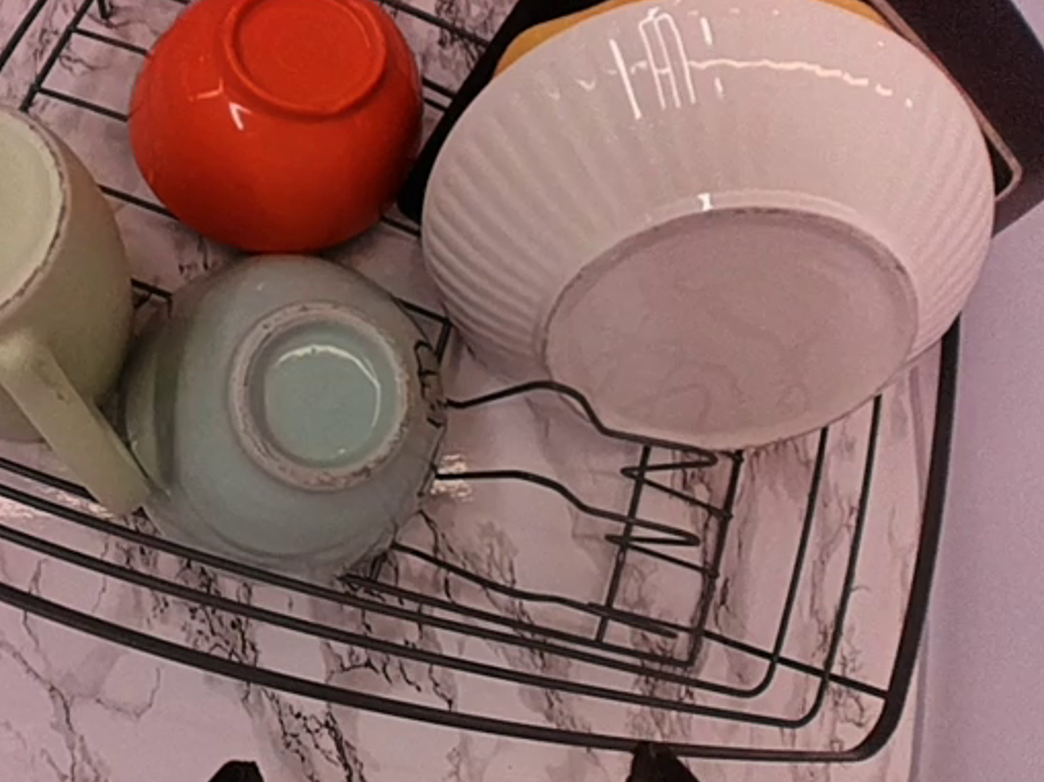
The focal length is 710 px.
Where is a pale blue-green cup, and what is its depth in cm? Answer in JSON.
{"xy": [279, 399], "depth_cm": 19.4}
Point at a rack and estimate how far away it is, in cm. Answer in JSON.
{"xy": [595, 585], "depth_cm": 30.8}
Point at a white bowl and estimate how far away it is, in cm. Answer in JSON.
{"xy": [708, 214], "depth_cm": 16.1}
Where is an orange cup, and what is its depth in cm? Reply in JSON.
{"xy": [275, 97], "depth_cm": 20.1}
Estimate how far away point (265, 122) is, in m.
0.205
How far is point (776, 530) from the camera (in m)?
0.347
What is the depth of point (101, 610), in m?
0.241
